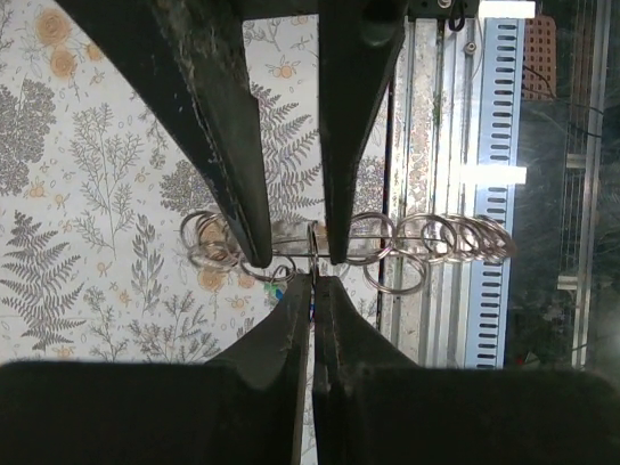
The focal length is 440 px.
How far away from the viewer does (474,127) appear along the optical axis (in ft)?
1.476

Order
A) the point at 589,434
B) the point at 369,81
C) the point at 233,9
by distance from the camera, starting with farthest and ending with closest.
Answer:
1. the point at 233,9
2. the point at 369,81
3. the point at 589,434

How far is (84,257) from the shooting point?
1.611 ft

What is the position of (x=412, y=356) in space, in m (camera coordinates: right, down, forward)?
(0.108, 0.131, 0.466)

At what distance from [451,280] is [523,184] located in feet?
0.407

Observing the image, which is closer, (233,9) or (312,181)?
(233,9)

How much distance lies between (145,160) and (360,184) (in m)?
0.233

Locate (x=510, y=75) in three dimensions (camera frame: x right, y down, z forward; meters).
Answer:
(0.205, -0.161, 0.444)

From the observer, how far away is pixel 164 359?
0.489 metres

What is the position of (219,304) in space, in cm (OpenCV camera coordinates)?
(-9.7, 7.8, 48.1)

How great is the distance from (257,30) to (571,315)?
1.456 ft

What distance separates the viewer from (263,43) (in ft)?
1.522

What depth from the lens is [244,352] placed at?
8.0 cm

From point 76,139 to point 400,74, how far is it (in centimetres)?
35.5

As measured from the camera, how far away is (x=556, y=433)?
3.0cm

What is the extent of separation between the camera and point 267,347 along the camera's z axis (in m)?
0.084

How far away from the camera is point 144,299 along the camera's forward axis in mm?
488

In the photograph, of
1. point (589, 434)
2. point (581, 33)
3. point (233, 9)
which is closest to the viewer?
point (589, 434)

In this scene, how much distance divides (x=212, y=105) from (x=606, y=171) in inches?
18.56

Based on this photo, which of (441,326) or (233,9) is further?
(441,326)

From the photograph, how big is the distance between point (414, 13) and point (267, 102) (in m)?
0.175

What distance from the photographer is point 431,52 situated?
450mm

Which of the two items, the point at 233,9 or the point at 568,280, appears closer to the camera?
the point at 233,9
